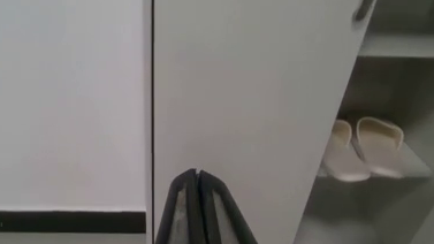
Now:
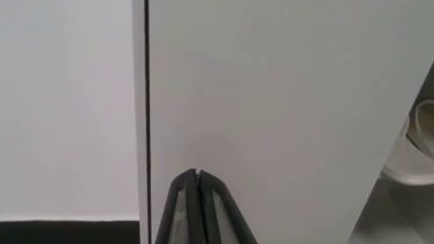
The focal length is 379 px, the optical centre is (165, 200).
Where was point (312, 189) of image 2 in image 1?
[270, 183]
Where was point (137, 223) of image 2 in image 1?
[143, 213]
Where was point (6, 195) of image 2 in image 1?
[34, 189]
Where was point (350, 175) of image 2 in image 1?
[296, 174]
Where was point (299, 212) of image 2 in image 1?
[262, 200]
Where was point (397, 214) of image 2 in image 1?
[354, 207]
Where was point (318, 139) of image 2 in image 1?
[271, 149]
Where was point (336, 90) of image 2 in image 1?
[281, 116]
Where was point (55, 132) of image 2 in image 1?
[77, 139]
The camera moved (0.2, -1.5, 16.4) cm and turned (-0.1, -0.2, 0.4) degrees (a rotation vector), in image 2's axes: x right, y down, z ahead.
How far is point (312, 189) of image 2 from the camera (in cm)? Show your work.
Same point in image 1: (270, 183)
Lens distortion: small
Without the rotation = (270, 183) rotated by (0.1, 0.2, -0.4) degrees = (271, 182)
Disparity in x = 271 - 312 = -41 px
Pixels from centre = 271 - 165 = 106 px
Depth = (focal length * move right - pixels from centre * move ahead) / disparity = (379 * 0.2 - 106 * 16.4) / (-41) = (75.8 - 1738.4) / (-41) = -1662.6 / (-41) = 40.6 cm
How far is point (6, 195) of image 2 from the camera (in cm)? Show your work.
Same point in image 1: (34, 189)
Lens distortion: small
Without the rotation = (34, 189) rotated by (0.1, 0.2, -0.4) degrees = (35, 189)
Disparity in x = 35 - 6 = 29 px
Pixels from centre = 35 - 165 = -130 px
Depth = (focal length * move right - pixels from centre * move ahead) / disparity = (379 * 0.2 - (-130) * 16.4) / 29 = (75.8 - (-2132)) / 29 = 2207.8 / 29 = 76.1 cm
